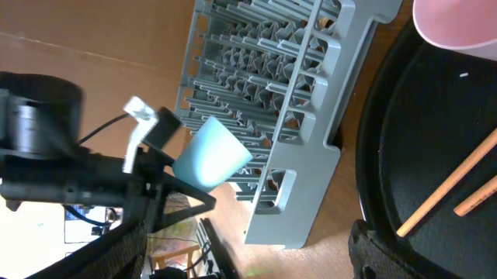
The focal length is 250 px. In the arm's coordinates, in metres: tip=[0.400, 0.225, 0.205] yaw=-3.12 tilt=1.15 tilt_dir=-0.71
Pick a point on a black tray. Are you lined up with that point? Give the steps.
Black tray: pixel (429, 119)
Spot straight below the gripper: (474, 214)
Offset right in the picture ≈ -0.019 m
Offset up in the picture ≈ 0.085 m
Picture right, in the arm's axes = (cos(yaw), sin(yaw)) = (cos(-3.12), sin(-3.12)) = (-1.000, -0.022)
Picture up, in the arm's axes = (-sin(yaw), cos(yaw)) = (0.022, -1.000)
Move = offset right × picture right + offset up × picture up = -0.019 × (-1.000, -0.022) + 0.085 × (0.022, -1.000) = (0.021, -0.085) m
Target = tip + move = (0.400, 0.225) + (0.021, -0.085) = (0.421, 0.140) m
Length of the move = √(0.021² + (-0.085)²) = 0.088 m
Lined up (within 0.02 m)? 0.088 ≥ 0.02, so no
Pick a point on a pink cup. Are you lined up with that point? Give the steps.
Pink cup: pixel (454, 22)
Spot straight below the gripper: (474, 214)
Offset right in the picture ≈ 0.037 m (measured in the arm's xy plane; from this camera angle, the point appears left of the landing spot)
Offset up in the picture ≈ 0.120 m
Picture right, in the arm's axes = (cos(yaw), sin(yaw)) = (cos(-3.12), sin(-3.12)) = (-1.000, -0.022)
Picture up, in the arm's axes = (-sin(yaw), cos(yaw)) = (0.022, -1.000)
Move = offset right × picture right + offset up × picture up = 0.037 × (-1.000, -0.022) + 0.120 × (0.022, -1.000) = (-0.034, -0.121) m
Target = tip + move = (0.400, 0.225) + (-0.034, -0.121) = (0.366, 0.104) m
Length of the move = √((-0.034)² + (-0.121)²) = 0.126 m
Lined up (within 0.02 m)? 0.126 ≥ 0.02, so no
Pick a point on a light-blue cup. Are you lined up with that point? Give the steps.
Light-blue cup: pixel (216, 155)
Spot straight below the gripper: (474, 214)
Offset right in the picture ≈ -0.184 m
Offset up in the picture ≈ 0.061 m
Picture right, in the arm's axes = (cos(yaw), sin(yaw)) = (cos(-3.12), sin(-3.12)) = (-1.000, -0.022)
Picture up, in the arm's axes = (-sin(yaw), cos(yaw)) = (0.022, -1.000)
Move = offset right × picture right + offset up × picture up = -0.184 × (-1.000, -0.022) + 0.061 × (0.022, -1.000) = (0.185, -0.057) m
Target = tip + move = (0.400, 0.225) + (0.185, -0.057) = (0.585, 0.168) m
Length of the move = √(0.185² + (-0.057)²) = 0.194 m
Lined up (within 0.02 m)? 0.194 ≥ 0.02, so no
